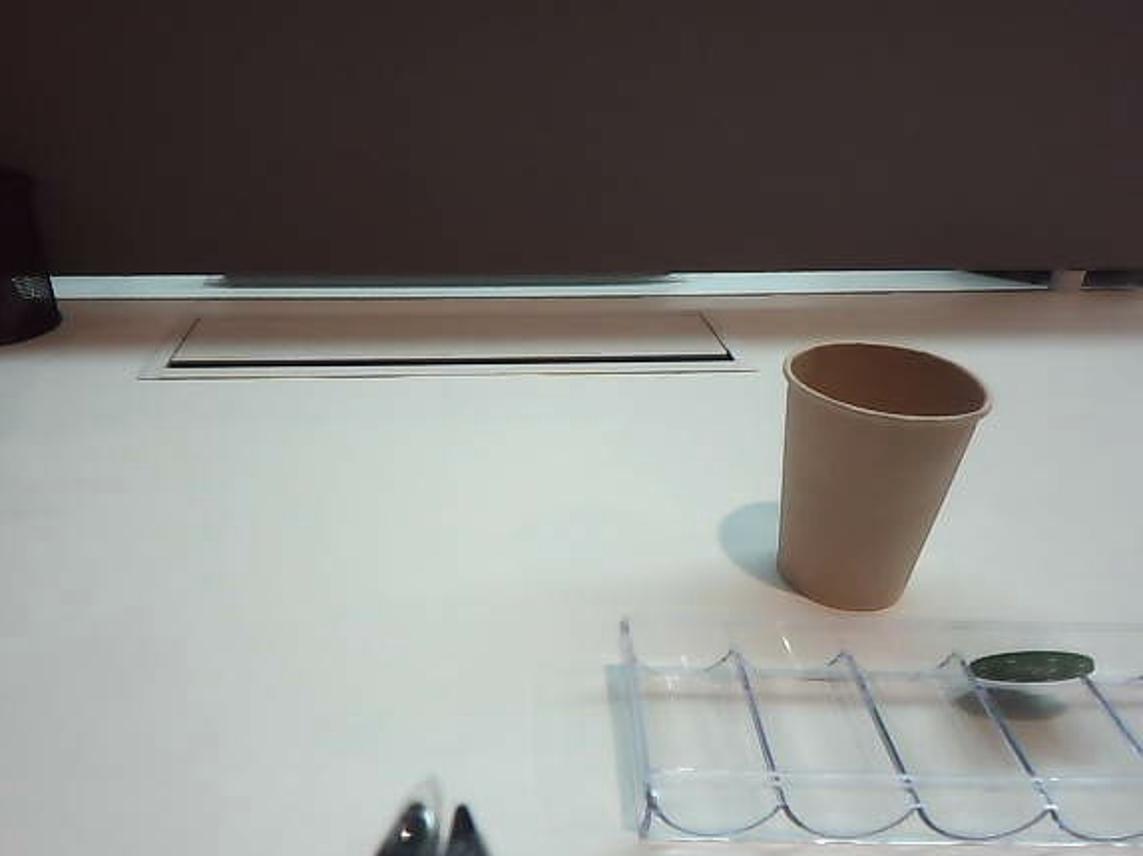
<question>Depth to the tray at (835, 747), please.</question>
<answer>Close to 31cm.</answer>
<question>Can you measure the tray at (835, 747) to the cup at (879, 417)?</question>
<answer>Close to 12cm.</answer>
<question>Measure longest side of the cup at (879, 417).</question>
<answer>It measures roughly 11cm.</answer>
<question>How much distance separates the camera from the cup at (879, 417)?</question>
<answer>The camera is 32cm from the cup at (879, 417).</answer>
